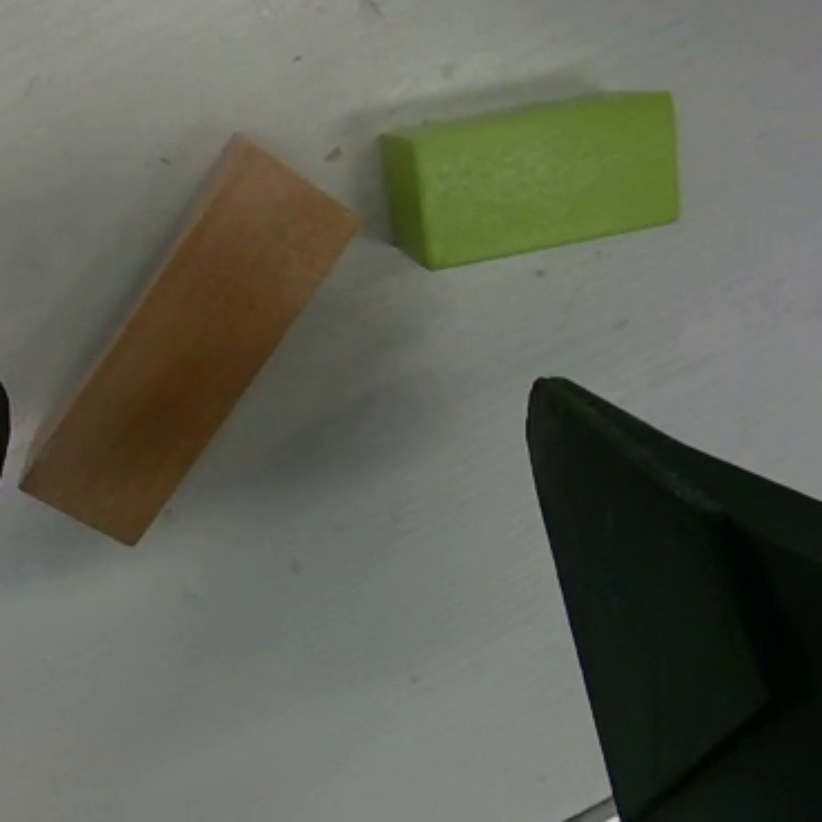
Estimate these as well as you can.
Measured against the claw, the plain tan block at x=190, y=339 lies left.
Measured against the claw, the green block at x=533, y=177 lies right.
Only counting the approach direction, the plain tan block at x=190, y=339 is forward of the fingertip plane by 1.6 cm.
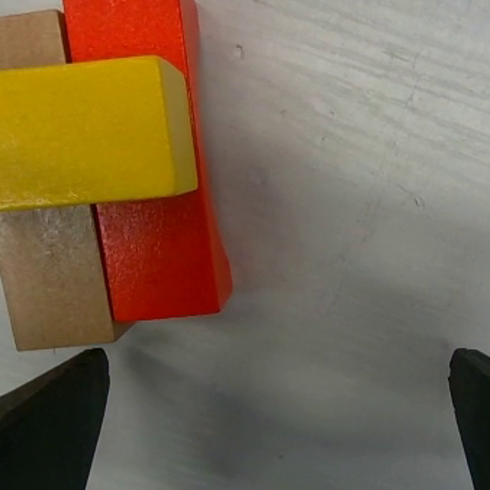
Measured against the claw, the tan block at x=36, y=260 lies left.
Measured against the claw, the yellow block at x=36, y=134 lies left.
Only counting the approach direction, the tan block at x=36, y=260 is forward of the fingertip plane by 0.6 cm.
